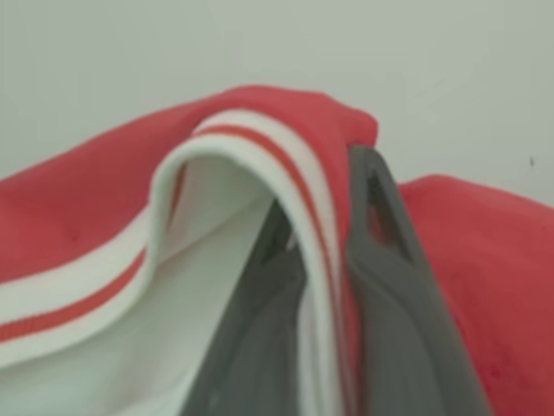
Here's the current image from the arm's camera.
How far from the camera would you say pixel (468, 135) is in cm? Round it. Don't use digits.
Fifty-one centimetres
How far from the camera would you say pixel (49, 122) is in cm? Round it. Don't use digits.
Fifty-five centimetres
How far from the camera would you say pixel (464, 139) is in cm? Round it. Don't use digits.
Fifty-one centimetres
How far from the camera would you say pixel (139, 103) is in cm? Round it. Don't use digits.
Fifty-three centimetres
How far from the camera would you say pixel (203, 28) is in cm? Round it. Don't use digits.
Fifty centimetres
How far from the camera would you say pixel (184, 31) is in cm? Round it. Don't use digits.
Fifty centimetres
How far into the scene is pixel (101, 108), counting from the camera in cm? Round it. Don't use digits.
Fifty-four centimetres
